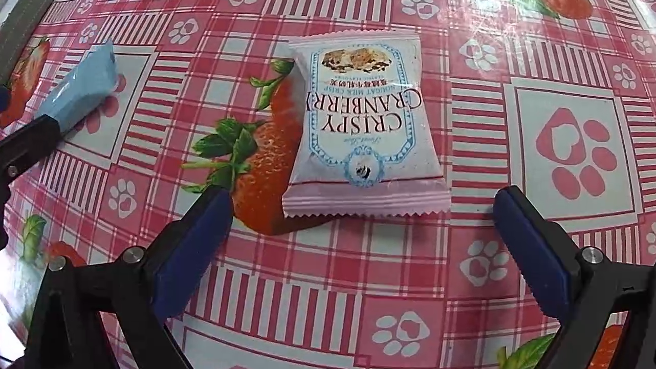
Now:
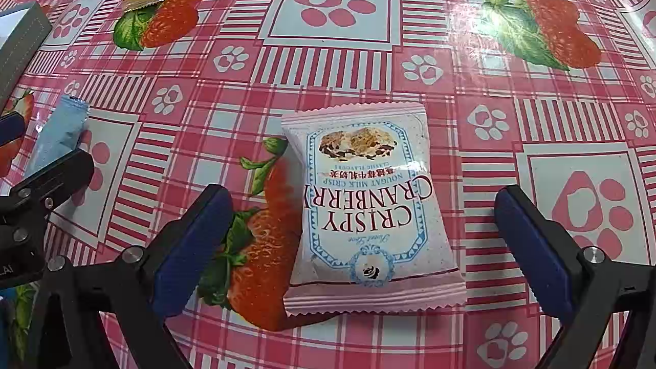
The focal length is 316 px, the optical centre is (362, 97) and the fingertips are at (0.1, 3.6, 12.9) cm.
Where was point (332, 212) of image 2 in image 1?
[331, 115]
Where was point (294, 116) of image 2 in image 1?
[301, 39]
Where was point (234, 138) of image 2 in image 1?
[244, 61]
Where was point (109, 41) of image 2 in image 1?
out of view
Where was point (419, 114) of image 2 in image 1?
[413, 40]
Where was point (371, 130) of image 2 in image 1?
[369, 49]
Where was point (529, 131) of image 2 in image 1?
[517, 66]
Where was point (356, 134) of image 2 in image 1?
[356, 53]
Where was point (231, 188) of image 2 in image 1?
[239, 104]
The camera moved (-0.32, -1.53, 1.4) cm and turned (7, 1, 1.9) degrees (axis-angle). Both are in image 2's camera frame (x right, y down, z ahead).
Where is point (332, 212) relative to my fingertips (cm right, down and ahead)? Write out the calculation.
In image 1: (331, 115)
Lens distortion: too large to triangulate
Depth ~ 9.1 cm
Right of the camera ~ -0.9 cm
Down from the camera ~ 3.5 cm
From the fingertips = (right, down, depth) - fingertips = (-0.9, 3.5, 9.1) - (0.1, 3.6, 12.9) = (-1.0, -0.1, -3.8) cm
Between the fingers? maybe
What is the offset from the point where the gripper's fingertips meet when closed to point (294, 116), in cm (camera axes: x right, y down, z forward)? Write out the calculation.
In image 1: (301, 39)
Lens distortion: small
Corrected for the turn = (301, 39) rotated by (-7, -1, -1.9) degrees = (295, 80)
Parallax in y = 80 - 116 = -36 px
Pixels from centre = 80 - 97 = -17 px
Depth = (focal length * move down - pixels from centre * move ahead) / parallax = (316 * (-1.53) - (-17) * 1.4) / (-36) = (-483.48 - (-23.8)) / (-36) = -459.68 / (-36) = 12.8 cm
Right of the camera = (x - centre x) * depth / focal length = (294 - 362) * 12.8 / 316 = -2.8 cm
Down from the camera = (y - centre y) * depth / focal length = (116 - 97) * 12.8 / 316 = 0.8 cm
From the fingertips = (right, down, depth) - fingertips = (-2.8, 0.8, 12.8) - (0.1, 3.6, 12.9) = (-2.9, -2.8, -0.1) cm
Between the fingers? no
